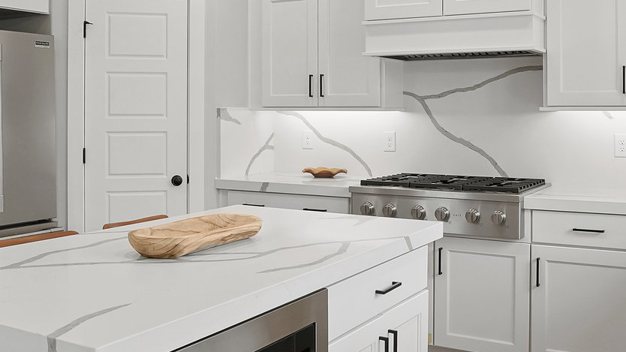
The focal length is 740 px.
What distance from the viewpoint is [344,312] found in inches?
80.3

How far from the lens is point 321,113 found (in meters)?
4.71

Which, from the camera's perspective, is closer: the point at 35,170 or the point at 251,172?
the point at 35,170

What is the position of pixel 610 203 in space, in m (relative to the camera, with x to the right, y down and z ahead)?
(1.34, 0.12, 3.40)

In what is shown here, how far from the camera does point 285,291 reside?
1713mm

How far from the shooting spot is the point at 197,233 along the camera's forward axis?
209cm

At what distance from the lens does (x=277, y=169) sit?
4928mm

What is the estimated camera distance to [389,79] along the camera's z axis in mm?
4276

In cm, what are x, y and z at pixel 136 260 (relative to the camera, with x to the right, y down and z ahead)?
(-47, 22, 195)

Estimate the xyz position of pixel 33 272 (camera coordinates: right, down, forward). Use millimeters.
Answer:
(-688, 233, 1797)

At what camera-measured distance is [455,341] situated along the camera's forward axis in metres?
3.79

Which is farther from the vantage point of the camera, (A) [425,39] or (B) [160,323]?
(A) [425,39]

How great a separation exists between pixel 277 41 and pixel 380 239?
8.13 ft

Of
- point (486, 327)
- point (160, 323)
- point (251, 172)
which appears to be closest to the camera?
point (160, 323)

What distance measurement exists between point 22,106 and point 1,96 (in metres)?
0.13

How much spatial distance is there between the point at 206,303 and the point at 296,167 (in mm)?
3373

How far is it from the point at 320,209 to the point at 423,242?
1681 mm

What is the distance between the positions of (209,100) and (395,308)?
2.31 m

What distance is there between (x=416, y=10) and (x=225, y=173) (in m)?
1.50

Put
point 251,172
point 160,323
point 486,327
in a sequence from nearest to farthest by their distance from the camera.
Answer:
point 160,323
point 486,327
point 251,172

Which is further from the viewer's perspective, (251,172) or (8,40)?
(251,172)

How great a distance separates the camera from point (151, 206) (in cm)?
426

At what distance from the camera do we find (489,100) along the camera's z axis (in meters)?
4.18
